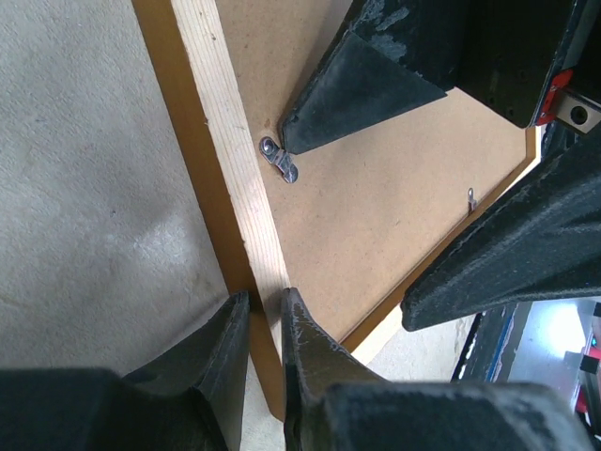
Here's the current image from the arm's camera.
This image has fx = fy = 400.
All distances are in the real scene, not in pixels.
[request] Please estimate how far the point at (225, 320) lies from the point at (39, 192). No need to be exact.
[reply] about 6 cm
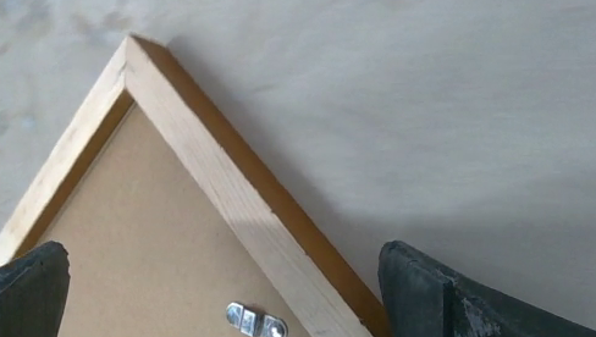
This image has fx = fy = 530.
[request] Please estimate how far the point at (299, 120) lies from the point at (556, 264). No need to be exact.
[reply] about 8 cm
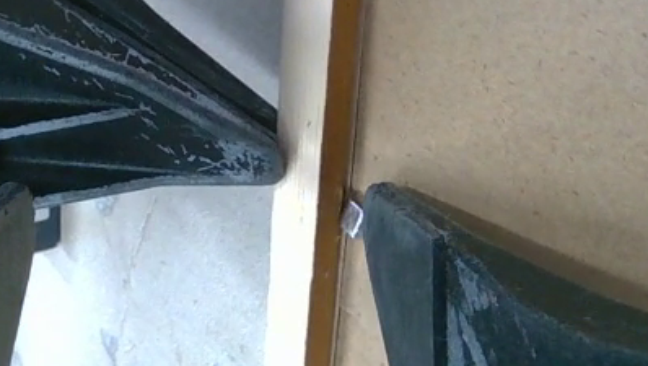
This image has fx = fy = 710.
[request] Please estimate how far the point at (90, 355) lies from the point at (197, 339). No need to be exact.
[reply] about 11 cm
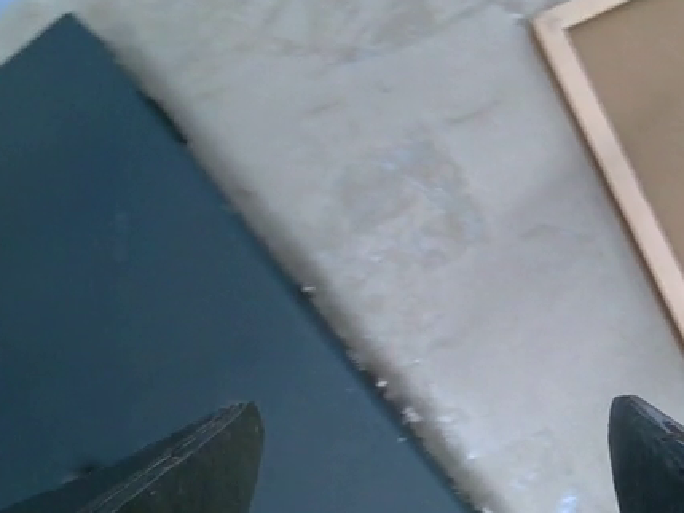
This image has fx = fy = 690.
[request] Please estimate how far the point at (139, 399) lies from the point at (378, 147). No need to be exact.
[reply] about 19 cm
